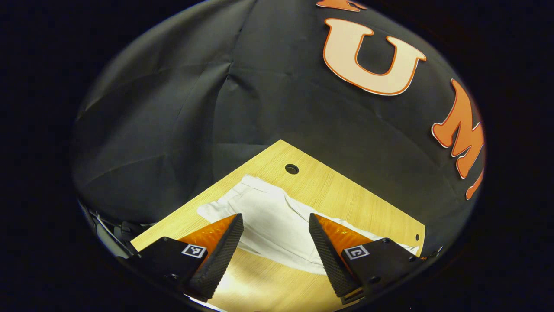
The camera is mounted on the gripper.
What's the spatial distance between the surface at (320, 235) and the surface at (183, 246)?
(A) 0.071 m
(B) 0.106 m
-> (B)
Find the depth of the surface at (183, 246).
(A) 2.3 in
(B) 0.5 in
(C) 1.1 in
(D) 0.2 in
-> (A)
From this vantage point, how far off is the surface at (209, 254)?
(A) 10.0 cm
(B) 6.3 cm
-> (B)
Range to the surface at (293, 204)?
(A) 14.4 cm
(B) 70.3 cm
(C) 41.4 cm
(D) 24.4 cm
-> (C)
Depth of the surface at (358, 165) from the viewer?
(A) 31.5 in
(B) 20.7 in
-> (B)
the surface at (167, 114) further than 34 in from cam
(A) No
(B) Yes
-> (A)
